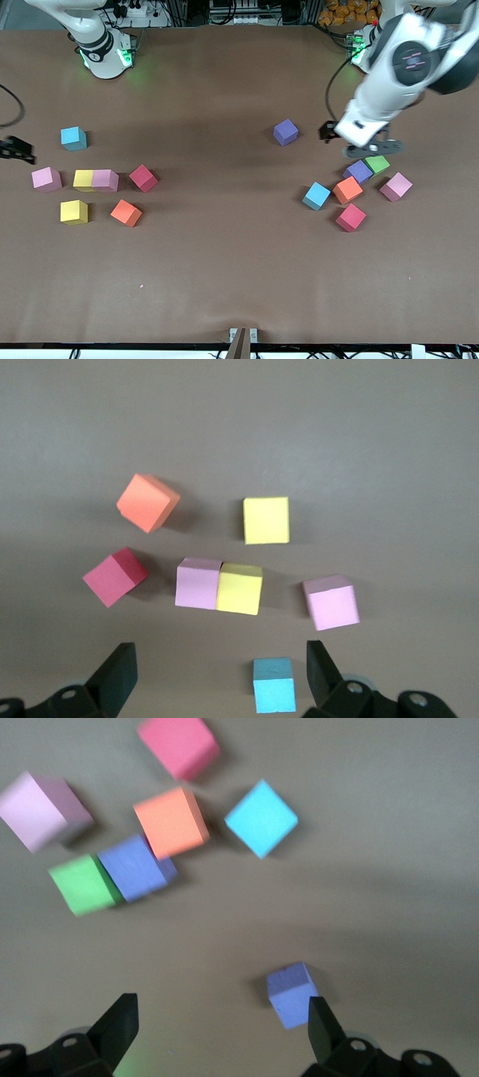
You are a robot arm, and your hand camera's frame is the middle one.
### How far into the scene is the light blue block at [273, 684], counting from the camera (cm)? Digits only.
43.8

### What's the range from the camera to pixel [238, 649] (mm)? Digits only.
494

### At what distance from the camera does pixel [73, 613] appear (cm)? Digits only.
49.9

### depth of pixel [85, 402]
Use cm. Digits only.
43.6

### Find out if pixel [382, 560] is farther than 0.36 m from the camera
yes

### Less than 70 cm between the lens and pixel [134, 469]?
yes

